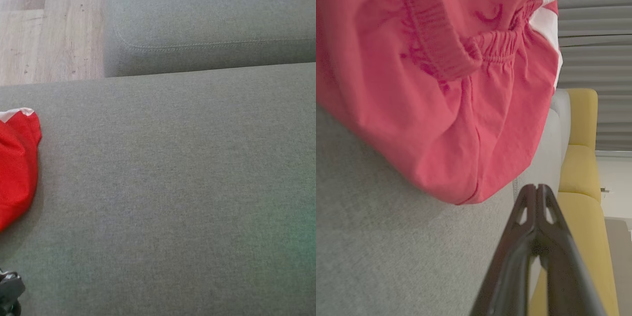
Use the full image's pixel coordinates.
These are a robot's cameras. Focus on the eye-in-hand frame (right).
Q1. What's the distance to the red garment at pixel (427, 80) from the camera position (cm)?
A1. 11.4 cm from the camera.

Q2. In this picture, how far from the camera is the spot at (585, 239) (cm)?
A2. Its depth is about 115.8 cm.

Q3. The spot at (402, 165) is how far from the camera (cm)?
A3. I'd say 11.1 cm.

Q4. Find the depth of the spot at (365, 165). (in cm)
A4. Looks like 14.9 cm.

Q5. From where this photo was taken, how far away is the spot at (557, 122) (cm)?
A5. Somewhere near 139.1 cm.

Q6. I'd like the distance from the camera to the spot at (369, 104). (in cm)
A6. 9.8 cm.

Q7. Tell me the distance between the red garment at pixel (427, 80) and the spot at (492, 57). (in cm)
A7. About 5.2 cm, straight-line.

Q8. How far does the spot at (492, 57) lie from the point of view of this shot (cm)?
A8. I'd estimate 14.8 cm.

